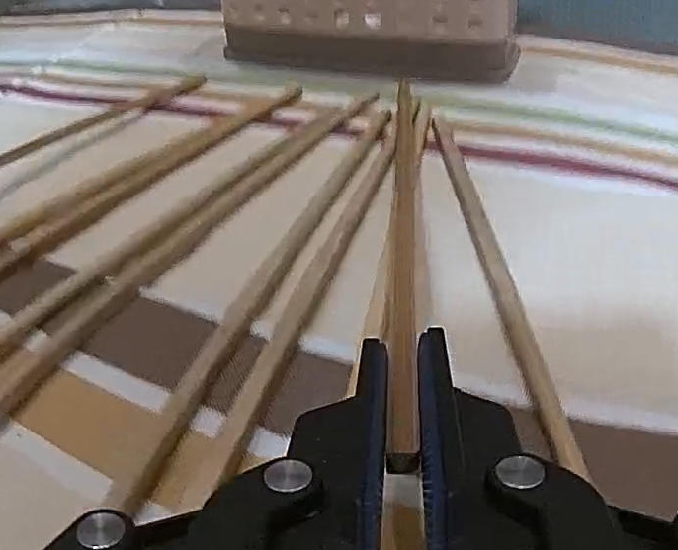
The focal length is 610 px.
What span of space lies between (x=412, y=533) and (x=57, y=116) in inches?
12.38

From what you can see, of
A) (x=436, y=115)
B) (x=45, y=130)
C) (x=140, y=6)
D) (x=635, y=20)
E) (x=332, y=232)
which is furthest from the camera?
(x=140, y=6)

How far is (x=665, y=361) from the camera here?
160mm

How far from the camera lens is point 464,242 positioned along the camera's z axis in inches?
8.36

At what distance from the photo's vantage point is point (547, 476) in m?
0.07

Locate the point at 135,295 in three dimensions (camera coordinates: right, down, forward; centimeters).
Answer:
(-7.2, 0.8, 20.6)

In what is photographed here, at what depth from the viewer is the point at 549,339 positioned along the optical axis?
17.3 centimetres

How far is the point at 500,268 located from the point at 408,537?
0.10m

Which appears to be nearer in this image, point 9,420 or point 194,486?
point 194,486

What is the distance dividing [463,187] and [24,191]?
0.683ft

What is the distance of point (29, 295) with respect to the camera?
209 millimetres

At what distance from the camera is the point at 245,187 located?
245 millimetres

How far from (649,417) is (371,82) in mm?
238

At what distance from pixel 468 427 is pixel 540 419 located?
0.08m

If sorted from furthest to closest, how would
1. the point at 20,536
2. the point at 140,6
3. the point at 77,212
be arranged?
the point at 140,6 → the point at 77,212 → the point at 20,536

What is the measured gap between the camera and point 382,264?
207 mm

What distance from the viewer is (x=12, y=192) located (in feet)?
0.88

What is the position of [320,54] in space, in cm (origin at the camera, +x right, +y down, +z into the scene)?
(-1.2, -12.8, 33.7)

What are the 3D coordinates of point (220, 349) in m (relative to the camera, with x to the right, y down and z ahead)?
(-0.035, 0.023, 0.179)

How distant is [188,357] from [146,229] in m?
0.07

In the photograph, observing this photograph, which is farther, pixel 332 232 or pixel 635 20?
pixel 635 20

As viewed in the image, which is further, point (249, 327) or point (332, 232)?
point (332, 232)

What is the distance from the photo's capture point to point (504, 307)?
0.18 m
